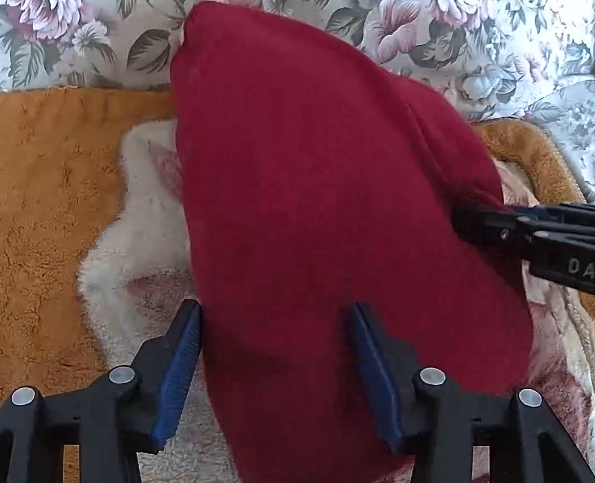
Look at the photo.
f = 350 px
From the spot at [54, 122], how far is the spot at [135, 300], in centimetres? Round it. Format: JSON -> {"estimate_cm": 17}
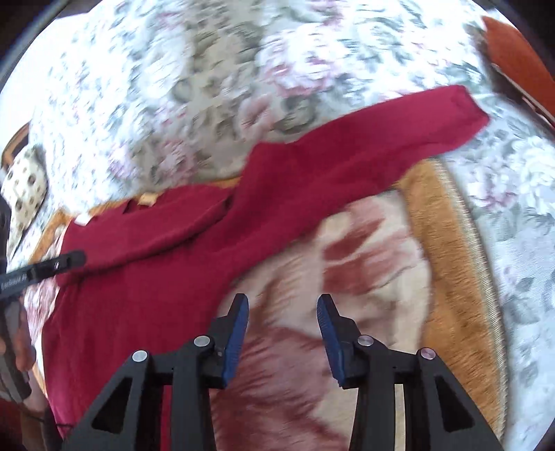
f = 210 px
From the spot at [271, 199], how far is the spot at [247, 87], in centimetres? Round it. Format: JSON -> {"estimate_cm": 18}
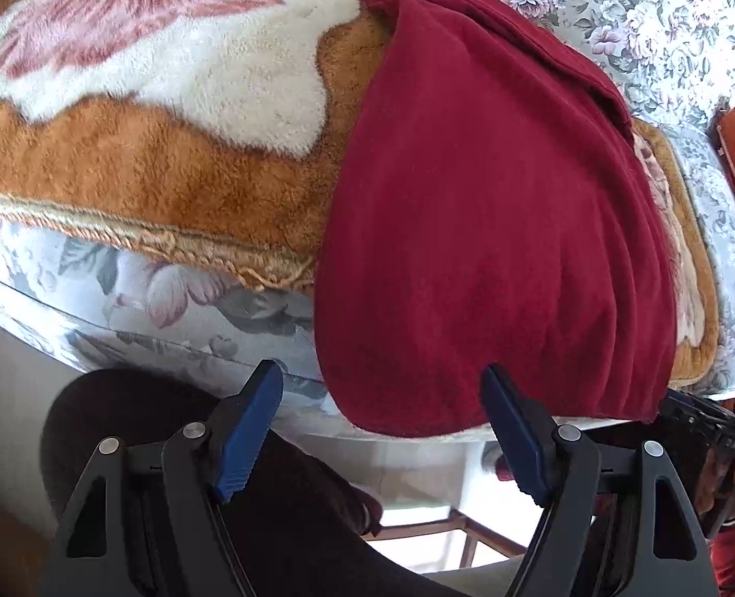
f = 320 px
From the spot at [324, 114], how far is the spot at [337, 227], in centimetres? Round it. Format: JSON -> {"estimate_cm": 6}
